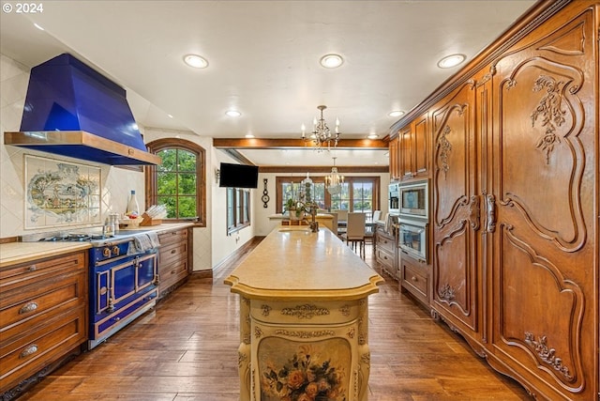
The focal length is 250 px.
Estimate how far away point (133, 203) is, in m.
3.59
